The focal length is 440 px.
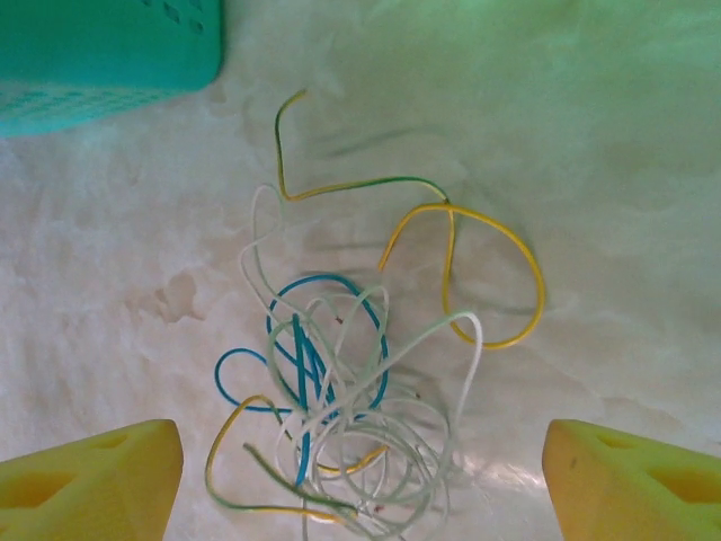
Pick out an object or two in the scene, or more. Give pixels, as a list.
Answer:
- cables [339, 361]

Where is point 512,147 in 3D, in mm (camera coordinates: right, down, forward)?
(47, -40, 138)

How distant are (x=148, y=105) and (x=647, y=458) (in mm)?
269

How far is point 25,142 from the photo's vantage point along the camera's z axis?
0.338 metres

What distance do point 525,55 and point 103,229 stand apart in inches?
10.50

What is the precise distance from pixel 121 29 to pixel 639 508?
0.196 metres

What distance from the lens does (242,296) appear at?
8.42 inches

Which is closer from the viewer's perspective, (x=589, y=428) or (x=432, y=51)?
(x=589, y=428)

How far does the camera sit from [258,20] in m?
0.192

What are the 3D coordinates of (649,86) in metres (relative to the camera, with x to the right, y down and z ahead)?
(0.077, -0.050, 0.116)

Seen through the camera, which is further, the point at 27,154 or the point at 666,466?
the point at 27,154

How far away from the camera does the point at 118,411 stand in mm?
294

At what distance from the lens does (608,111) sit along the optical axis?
122mm

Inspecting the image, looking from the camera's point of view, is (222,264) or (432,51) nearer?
(432,51)

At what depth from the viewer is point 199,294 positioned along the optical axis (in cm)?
23.3

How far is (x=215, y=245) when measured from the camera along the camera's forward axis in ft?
0.728

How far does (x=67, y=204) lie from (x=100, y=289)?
0.232 ft

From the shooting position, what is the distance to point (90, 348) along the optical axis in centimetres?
30.9
